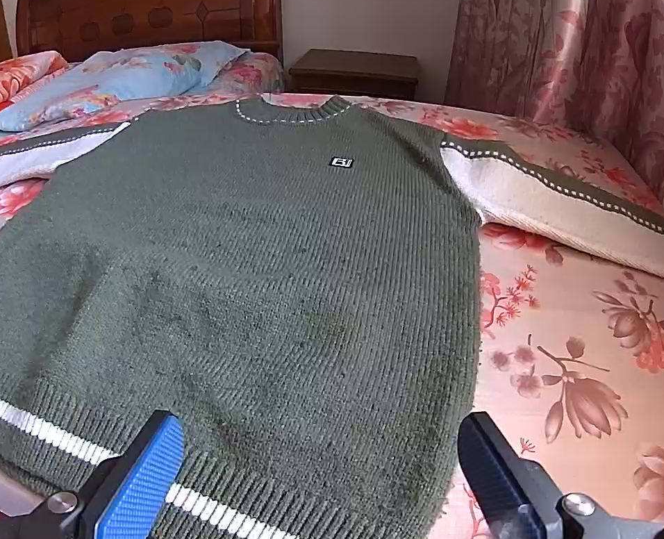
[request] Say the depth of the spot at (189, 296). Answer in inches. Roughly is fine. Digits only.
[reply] 10
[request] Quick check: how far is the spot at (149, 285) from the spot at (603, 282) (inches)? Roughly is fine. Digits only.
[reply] 14
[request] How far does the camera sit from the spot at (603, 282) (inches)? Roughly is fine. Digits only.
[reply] 12
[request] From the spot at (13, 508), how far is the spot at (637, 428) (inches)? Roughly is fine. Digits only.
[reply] 15
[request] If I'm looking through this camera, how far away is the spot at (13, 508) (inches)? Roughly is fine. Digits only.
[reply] 6
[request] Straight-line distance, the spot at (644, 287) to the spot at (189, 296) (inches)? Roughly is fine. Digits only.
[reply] 15
